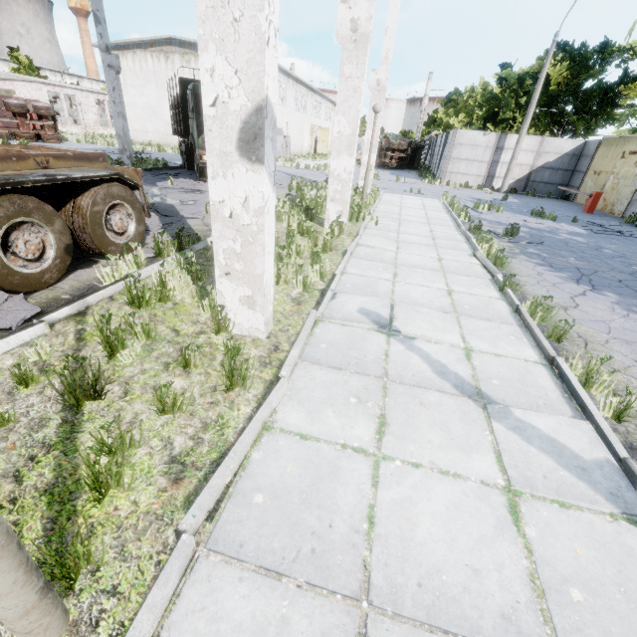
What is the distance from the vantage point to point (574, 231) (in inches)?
481

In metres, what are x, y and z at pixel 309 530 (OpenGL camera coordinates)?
(-0.06, -1.37, -2.06)

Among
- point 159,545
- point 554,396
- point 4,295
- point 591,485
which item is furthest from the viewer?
point 4,295

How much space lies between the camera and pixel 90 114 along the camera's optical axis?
4047 centimetres

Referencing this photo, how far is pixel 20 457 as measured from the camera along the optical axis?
2.32 m

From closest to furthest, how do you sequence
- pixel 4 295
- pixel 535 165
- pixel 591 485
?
1. pixel 591 485
2. pixel 4 295
3. pixel 535 165

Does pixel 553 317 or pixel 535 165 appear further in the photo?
pixel 535 165

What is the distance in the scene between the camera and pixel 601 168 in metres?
19.3

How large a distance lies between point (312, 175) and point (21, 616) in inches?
922

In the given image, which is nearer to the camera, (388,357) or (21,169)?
(388,357)

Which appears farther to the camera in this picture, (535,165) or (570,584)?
(535,165)

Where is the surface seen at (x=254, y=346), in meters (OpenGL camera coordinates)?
(-0.76, -0.34, -3.78)

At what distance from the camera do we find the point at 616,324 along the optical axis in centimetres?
520

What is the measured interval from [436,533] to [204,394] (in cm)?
220

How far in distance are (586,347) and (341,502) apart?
4305 mm

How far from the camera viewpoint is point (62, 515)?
201cm

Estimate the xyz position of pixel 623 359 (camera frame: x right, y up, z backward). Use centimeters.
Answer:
(408, -55, -426)

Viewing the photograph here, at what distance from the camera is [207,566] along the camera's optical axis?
1842 mm

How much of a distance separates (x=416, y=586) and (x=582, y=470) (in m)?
1.79

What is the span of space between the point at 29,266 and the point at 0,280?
48 cm

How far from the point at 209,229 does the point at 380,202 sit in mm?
8831

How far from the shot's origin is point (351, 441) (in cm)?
271

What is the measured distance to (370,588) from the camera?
1.82 m
